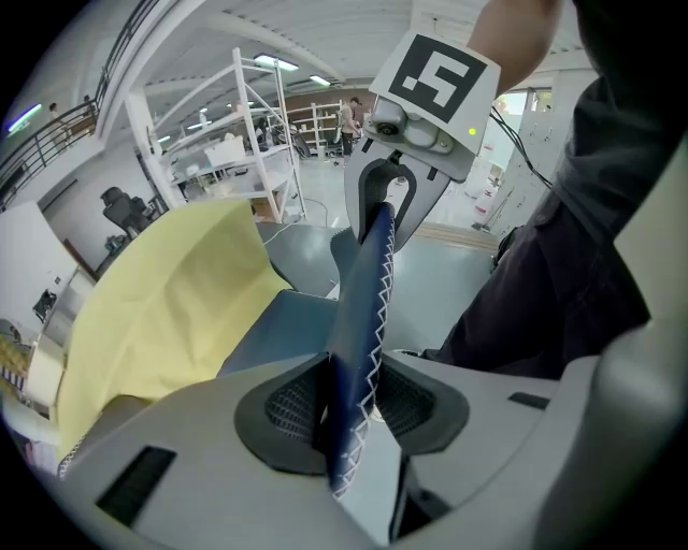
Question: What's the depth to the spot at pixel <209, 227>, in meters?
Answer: The camera sees the spot at pixel <209, 227> at a depth of 0.356 meters.

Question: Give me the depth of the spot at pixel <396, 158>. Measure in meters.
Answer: From the lens, the spot at pixel <396, 158> is about 0.139 meters away.

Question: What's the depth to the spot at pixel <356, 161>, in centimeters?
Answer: The range from the camera to the spot at pixel <356, 161> is 14.5 centimeters.

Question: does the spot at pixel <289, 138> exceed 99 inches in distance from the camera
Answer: no

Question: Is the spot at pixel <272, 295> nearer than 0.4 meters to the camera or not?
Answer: no

